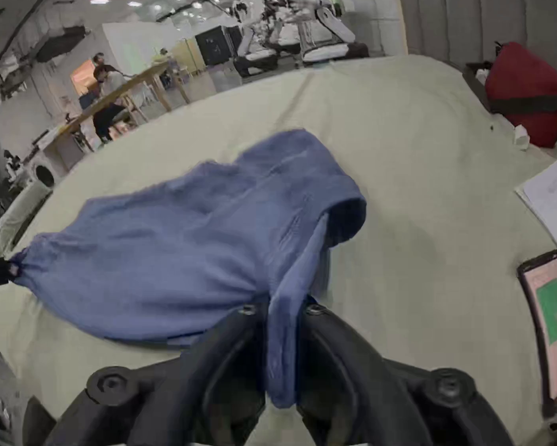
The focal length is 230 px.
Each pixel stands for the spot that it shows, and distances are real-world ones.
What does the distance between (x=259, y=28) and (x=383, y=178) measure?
3.92 metres

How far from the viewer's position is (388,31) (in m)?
1.85

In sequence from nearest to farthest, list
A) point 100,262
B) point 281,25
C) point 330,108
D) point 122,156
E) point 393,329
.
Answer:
point 393,329
point 100,262
point 330,108
point 122,156
point 281,25

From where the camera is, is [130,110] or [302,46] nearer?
[130,110]

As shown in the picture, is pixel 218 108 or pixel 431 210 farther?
pixel 218 108

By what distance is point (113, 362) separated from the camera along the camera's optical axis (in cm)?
18.7

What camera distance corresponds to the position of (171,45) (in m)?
5.32

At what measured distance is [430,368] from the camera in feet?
0.40

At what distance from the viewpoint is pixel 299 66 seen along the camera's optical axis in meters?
2.82

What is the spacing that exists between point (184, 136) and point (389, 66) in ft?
2.32

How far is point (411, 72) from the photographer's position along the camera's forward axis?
0.49 metres

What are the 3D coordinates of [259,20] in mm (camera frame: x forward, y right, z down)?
(2444, -299, -3012)

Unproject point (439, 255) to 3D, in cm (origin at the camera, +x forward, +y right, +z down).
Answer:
(17.7, 15.2, 3.4)

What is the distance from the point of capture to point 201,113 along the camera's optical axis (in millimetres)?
703

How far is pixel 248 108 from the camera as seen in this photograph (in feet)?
1.90

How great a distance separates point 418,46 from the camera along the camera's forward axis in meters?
0.58

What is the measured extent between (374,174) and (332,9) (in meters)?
2.39

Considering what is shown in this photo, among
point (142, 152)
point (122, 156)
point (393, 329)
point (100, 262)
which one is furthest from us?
point (122, 156)

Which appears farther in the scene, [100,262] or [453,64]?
[453,64]

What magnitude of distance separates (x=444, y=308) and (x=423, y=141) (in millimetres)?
252

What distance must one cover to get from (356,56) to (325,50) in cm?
31.9

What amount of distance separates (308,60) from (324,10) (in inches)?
22.76

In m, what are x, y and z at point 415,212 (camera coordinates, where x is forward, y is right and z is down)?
(0.215, 0.149, -0.009)
